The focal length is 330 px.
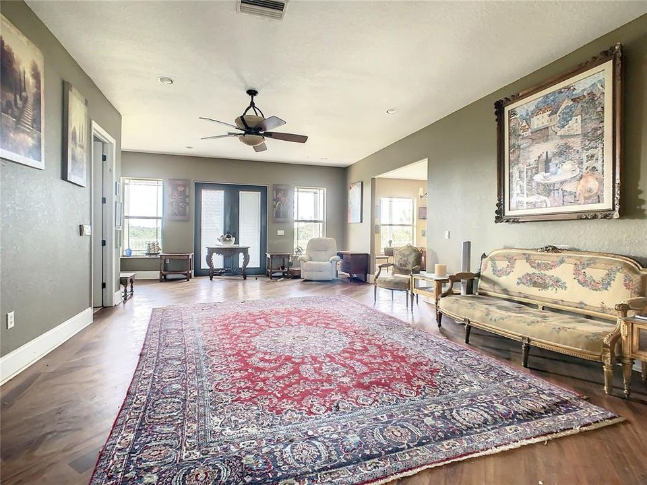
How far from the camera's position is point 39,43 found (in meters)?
2.84

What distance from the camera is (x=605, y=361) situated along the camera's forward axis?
7.33ft

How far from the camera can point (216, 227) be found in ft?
27.6

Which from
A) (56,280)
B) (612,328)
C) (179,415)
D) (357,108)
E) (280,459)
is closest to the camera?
(280,459)

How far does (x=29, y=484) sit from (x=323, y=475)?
3.99 feet

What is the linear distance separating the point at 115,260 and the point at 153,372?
10.2 ft

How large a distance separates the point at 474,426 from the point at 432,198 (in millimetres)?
4127

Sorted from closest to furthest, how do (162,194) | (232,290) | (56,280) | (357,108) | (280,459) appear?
(280,459)
(56,280)
(357,108)
(232,290)
(162,194)

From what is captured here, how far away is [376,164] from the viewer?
24.1ft

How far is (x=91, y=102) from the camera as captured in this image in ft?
13.3

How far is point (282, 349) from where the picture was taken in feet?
9.82

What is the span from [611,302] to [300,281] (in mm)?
5621

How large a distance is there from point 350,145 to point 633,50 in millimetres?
4612

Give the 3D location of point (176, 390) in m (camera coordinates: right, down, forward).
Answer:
(-0.97, 0.98, 2.21)

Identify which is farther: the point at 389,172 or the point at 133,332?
the point at 389,172

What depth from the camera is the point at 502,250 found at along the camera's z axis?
384 cm

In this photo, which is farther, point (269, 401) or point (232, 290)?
point (232, 290)

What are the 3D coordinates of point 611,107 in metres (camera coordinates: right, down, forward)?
(2.49, -1.17, 2.87)

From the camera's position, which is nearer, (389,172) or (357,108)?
(357,108)

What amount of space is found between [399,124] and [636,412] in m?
4.67

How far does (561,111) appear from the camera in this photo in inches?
130

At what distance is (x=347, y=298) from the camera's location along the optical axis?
219 inches

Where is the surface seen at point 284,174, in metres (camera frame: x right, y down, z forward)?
(-1.01, -1.79, 8.70)
